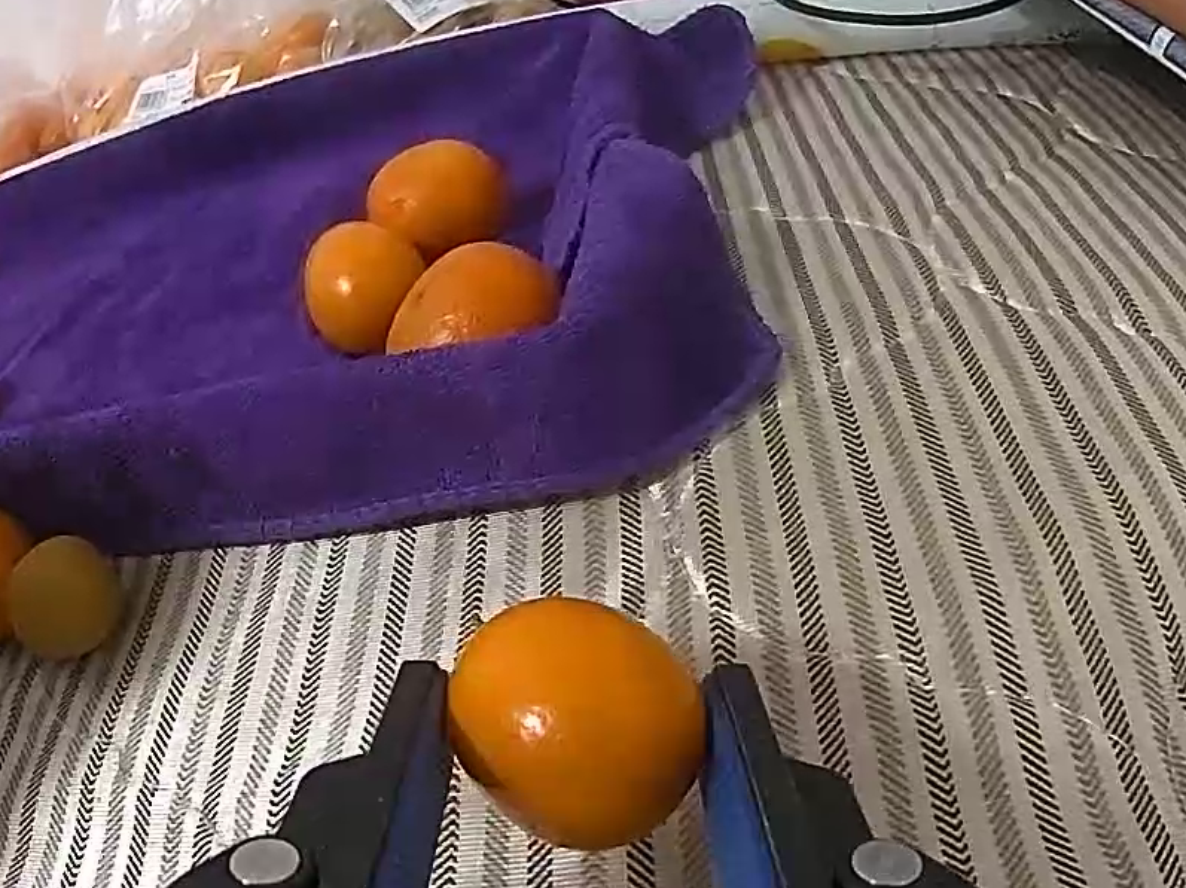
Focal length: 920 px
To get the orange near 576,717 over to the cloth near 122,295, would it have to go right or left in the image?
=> left
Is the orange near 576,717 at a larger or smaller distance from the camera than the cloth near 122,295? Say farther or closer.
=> closer
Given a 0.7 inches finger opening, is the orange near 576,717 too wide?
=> yes
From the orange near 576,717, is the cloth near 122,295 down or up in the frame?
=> up
